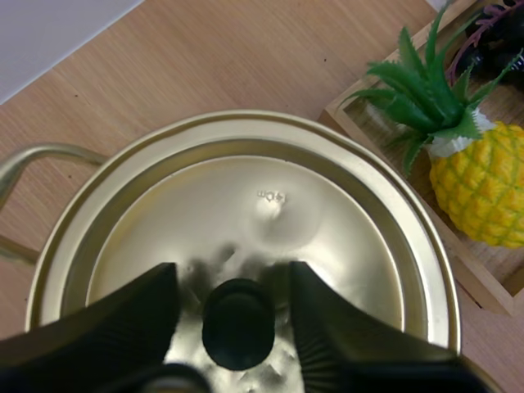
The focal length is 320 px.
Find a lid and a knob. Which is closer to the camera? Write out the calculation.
Lid: pixel (270, 205), depth ~ 13.6 cm
Knob: pixel (238, 323), depth ~ 9.6 cm
Depths: 9.6 < 13.6
Closer: knob
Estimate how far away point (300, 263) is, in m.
0.116
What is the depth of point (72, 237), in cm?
12.8
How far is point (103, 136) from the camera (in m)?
0.211
